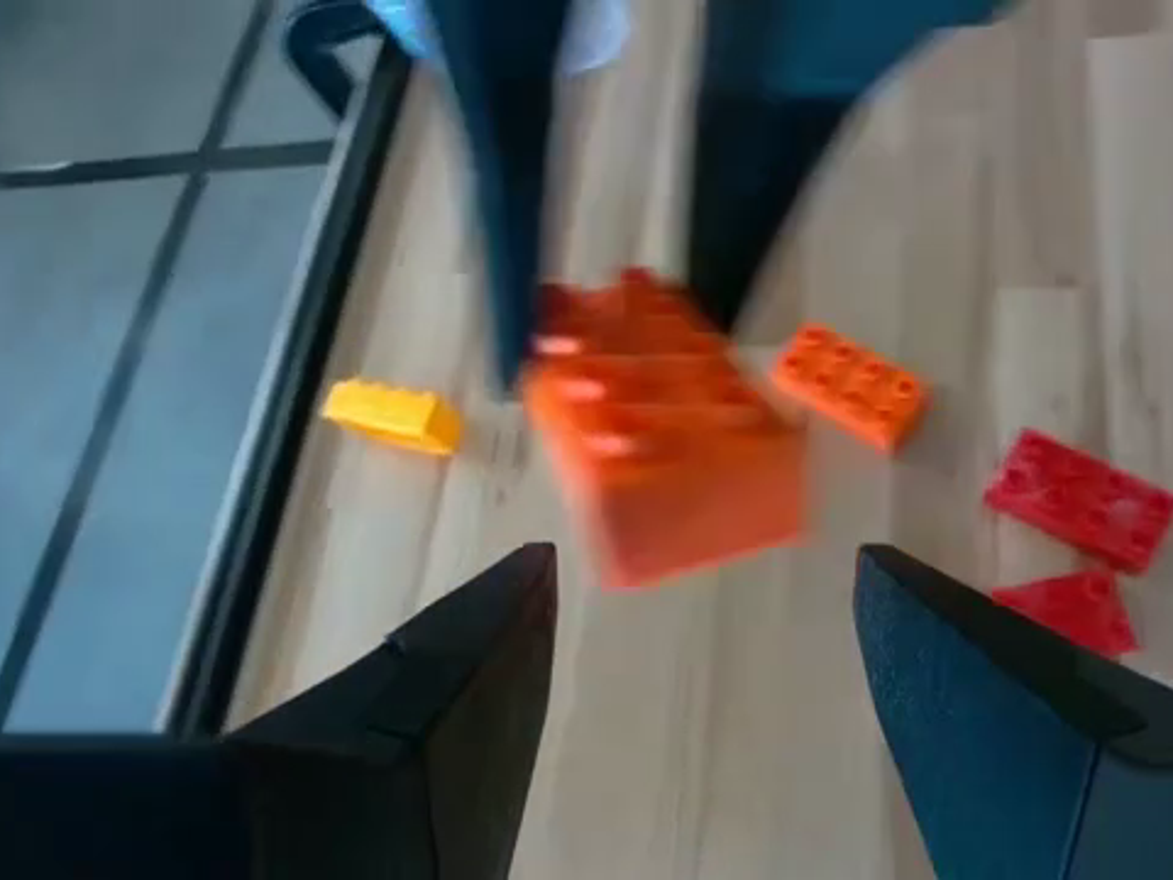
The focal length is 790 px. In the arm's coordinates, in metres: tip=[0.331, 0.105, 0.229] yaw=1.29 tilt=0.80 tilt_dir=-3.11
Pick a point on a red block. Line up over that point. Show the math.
Red block: at (1071, 602)
Going straight down, the gripper lands at: (852, 717)
Gap right in the picture ≈ 0.086 m
Gap up in the picture ≈ 0.038 m
Picture right, in the arm's axes = (cos(yaw), sin(yaw)) = (cos(1.29), sin(1.29)) = (0.277, 0.961)
Picture up, in the arm's axes = (-sin(yaw), cos(yaw)) = (-0.961, 0.277)
Move = gap right × picture right + gap up × picture up = 0.086 × (0.277, 0.961) + 0.038 × (-0.961, 0.277) = (-0.013, 0.093) m
Target = tip + move = (0.331, 0.105) + (-0.013, 0.093) = (0.318, 0.198) m
Length of the move = √((-0.013)² + 0.093²) = 0.094 m
Lined up already (within 0.02 m)? 0.094 ≥ 0.02, so no
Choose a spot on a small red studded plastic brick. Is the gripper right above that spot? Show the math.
Small red studded plastic brick: at (1088, 502)
Going straight down, the gripper lands at: (852, 717)
Gap right in the picture ≈ 0.099 m
Gap up in the picture ≈ 0.076 m
Picture right, in the arm's axes = (cos(yaw), sin(yaw)) = (cos(1.29), sin(1.29)) = (0.277, 0.961)
Picture up, in the arm's axes = (-sin(yaw), cos(yaw)) = (-0.961, 0.277)
Move = gap right × picture right + gap up × picture up = 0.099 × (0.277, 0.961) + 0.076 × (-0.961, 0.277) = (-0.046, 0.116) m
Target = tip + move = (0.331, 0.105) + (-0.046, 0.116) = (0.285, 0.221) m
Length of the move = √((-0.046)² + 0.116²) = 0.125 m
Lined up (within 0.02 m)? 0.125 ≥ 0.02, so no
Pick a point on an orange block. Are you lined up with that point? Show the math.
Orange block: at (832, 375)
Going straight down, the gripper lands at: (852, 717)
Gap right in the picture ≈ 0.007 m, after correcting for the viewing angle (in raw pixels, the point is left of the landing spot)
Gap up in the picture ≈ 0.143 m
Picture right, in the arm's axes = (cos(yaw), sin(yaw)) = (cos(1.29), sin(1.29)) = (0.277, 0.961)
Picture up, in the arm's axes = (-sin(yaw), cos(yaw)) = (-0.961, 0.277)
Move = gap right × picture right + gap up × picture up = 0.007 × (0.277, 0.961) + 0.143 × (-0.961, 0.277) = (-0.135, 0.046) m
Target = tip + move = (0.331, 0.105) + (-0.135, 0.046) = (0.196, 0.151) m
Length of the move = √((-0.135)² + 0.046²) = 0.143 m
Lined up (within 0.02 m)? 0.143 ≥ 0.02, so no
